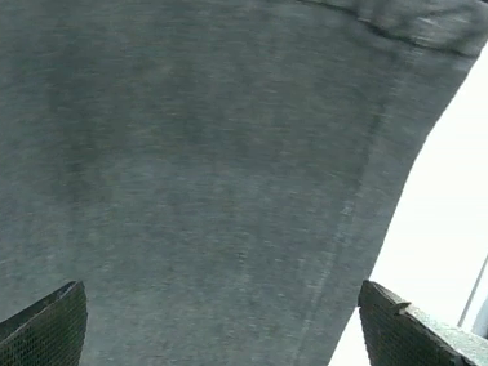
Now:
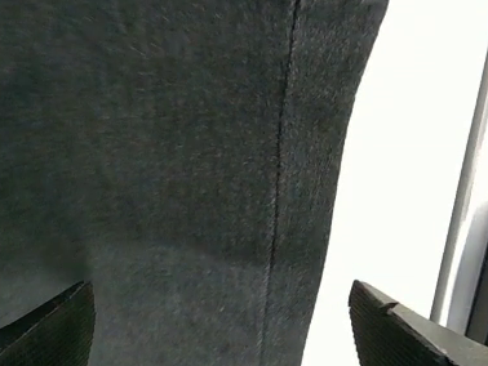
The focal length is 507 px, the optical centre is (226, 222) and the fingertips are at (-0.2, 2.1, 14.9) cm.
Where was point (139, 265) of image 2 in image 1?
[222, 245]
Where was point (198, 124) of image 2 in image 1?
[301, 137]
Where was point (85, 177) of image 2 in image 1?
[200, 163]
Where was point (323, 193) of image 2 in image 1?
[386, 211]
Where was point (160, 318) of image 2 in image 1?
[226, 293]
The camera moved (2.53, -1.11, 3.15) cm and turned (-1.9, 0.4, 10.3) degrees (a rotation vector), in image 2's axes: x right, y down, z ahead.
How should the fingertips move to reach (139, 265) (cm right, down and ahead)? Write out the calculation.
Match in image 1: (222, 245)
Lens distortion: small
With the camera's turn undone = (222, 245) rotated by (1.9, -0.4, -10.3) degrees = (221, 229)
Parallax in x = 221 - 139 = 82 px
Pixels from centre = 221 - 226 = -5 px
Depth = (focal length * move right - pixels from centre * move ahead) / parallax = (507 * 2.53 - (-5) * 3.15) / 82 = (1282.71 - (-15.75)) / 82 = 1298.46 / 82 = 15.8 cm
Right of the camera = (x - centre x) * depth / focal length = (139 - 226) * 15.8 / 507 = -2.7 cm
Down from the camera = (y - centre y) * depth / focal length = (265 - 222) * 15.8 / 507 = 1.3 cm
From the fingertips = (right, down, depth) - fingertips = (-2.7, 1.3, 15.8) - (-0.2, 2.1, 14.9) = (-2.5, -0.8, 0.9) cm
If I closed now, would that point be between the fingertips? maybe
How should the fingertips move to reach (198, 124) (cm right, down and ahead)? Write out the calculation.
Match in image 1: (301, 137)
Lens distortion: small
With the camera's turn undone = (301, 137) rotated by (1.9, -0.4, -10.3) degrees = (280, 108)
Parallax in x = 280 - 198 = 82 px
Pixels from centre = 280 - 226 = 54 px
Depth = (focal length * move right - pixels from centre * move ahead) / parallax = (507 * 2.53 - 54 * 3.15) / 82 = (1282.71 - 170.1) / 82 = 1112.61 / 82 = 13.6 cm
Right of the camera = (x - centre x) * depth / focal length = (198 - 226) * 13.6 / 507 = -0.8 cm
Down from the camera = (y - centre y) * depth / focal length = (124 - 222) * 13.6 / 507 = -2.6 cm
From the fingertips = (right, down, depth) - fingertips = (-0.8, -2.6, 13.6) - (-0.2, 2.1, 14.9) = (-0.6, -4.7, -1.3) cm
If I closed now, would that point be between the fingertips? no
